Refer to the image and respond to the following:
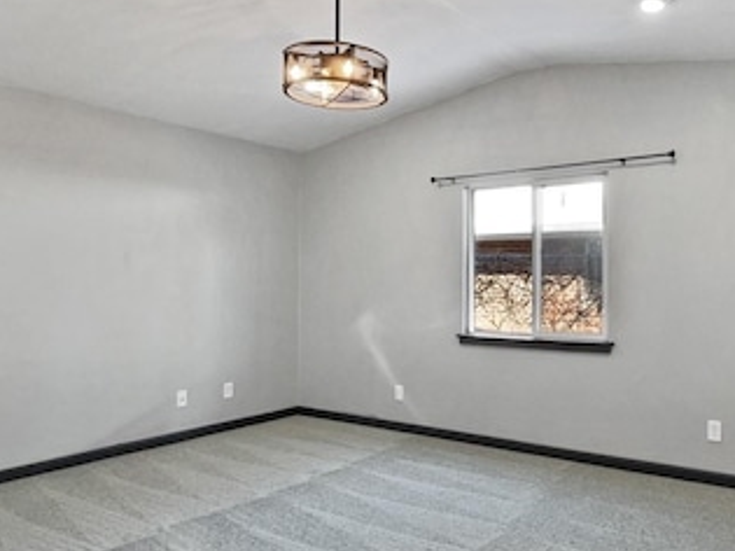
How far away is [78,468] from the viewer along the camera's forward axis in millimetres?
4769

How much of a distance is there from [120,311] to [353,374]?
1.87 m

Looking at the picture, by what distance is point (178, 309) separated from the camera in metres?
5.37

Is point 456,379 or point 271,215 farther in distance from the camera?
point 271,215

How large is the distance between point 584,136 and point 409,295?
1.89 m

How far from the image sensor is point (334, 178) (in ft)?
19.5

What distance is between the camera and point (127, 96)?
475 cm

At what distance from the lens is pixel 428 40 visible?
3919 millimetres

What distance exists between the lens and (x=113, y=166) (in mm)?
4980

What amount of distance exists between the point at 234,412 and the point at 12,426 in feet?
5.36

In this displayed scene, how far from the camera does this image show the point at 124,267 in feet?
16.6

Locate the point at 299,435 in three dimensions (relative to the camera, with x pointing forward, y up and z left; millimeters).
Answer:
(5430, -1248, 484)

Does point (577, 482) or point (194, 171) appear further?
point (194, 171)

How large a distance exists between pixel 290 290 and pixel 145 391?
4.93 ft

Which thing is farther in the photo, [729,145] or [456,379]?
[456,379]

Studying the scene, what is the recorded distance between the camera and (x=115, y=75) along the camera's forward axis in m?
4.40

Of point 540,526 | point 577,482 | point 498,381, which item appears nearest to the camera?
point 540,526

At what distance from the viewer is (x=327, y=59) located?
263cm

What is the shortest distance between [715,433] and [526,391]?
4.31 ft

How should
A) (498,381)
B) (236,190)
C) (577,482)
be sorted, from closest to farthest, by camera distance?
(577,482) → (498,381) → (236,190)

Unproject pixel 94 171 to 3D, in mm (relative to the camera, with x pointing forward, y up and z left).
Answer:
(4890, 727, 1813)

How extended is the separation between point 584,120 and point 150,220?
324cm

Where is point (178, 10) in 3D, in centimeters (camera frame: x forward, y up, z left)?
(353, 136, 93)
